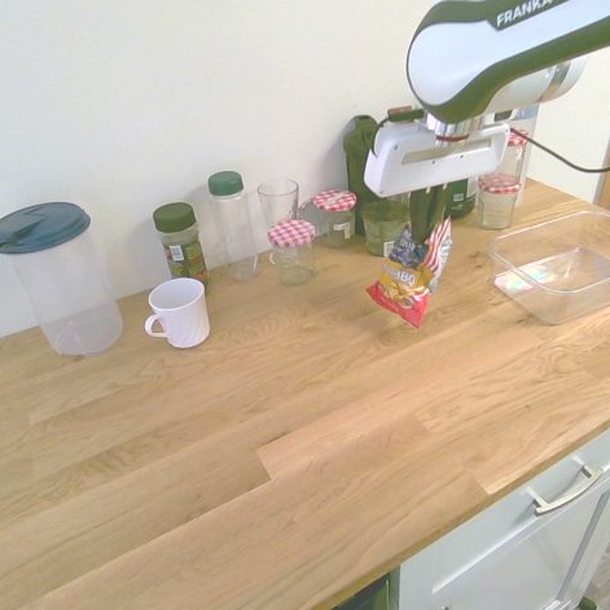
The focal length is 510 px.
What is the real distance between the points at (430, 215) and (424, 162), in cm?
9.5
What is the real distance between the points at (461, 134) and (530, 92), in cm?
12.3
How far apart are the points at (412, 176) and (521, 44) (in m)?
0.249
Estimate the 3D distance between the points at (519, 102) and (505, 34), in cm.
10.2
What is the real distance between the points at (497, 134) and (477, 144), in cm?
2.9
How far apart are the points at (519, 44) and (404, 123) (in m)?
0.214
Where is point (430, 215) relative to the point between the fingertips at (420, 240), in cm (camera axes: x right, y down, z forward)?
0.8, -2.9, -3.6
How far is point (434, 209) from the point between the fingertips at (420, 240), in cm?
5.7
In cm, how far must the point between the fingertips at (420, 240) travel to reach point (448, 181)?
9.6
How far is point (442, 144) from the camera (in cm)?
60.0
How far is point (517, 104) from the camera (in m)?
0.472
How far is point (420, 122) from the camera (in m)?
0.586
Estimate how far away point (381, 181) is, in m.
0.600
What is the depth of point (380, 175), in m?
0.594
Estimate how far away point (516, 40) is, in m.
0.377
